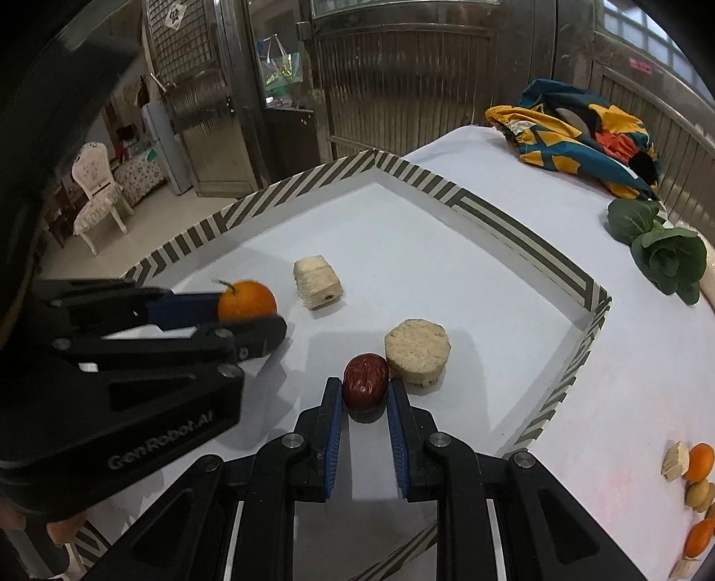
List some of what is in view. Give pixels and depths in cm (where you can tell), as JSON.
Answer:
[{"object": "white radish", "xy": [709, 276]}, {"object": "white table", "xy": [627, 371]}, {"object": "colourful cloth", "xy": [578, 133]}, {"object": "dark red jujube", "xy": [365, 381], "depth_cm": 11.1}]

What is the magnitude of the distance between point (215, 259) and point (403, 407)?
0.180 meters

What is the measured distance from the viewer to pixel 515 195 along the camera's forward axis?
0.797ft

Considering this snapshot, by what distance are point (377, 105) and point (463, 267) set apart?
774mm

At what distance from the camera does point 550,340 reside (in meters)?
0.135

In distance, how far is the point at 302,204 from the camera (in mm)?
223

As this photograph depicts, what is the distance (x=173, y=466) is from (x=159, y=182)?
11.251ft

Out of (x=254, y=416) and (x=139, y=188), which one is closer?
(x=254, y=416)

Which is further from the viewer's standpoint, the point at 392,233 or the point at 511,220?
the point at 392,233

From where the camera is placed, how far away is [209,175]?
73.95 inches

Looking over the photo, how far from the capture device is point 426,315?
154 millimetres

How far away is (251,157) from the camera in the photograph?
1.593m

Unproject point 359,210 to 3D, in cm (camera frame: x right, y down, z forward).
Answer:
(0.1, -6.6, 22.4)

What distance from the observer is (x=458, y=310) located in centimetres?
15.4

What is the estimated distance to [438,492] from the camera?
0.191 feet

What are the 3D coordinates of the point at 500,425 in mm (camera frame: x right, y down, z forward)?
(69, 63, 109)

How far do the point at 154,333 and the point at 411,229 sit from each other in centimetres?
20.4

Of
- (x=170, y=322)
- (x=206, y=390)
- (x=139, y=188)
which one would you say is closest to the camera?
(x=206, y=390)
